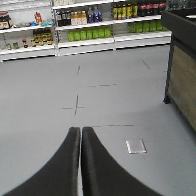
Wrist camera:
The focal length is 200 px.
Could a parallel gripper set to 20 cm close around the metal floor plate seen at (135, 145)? Yes.
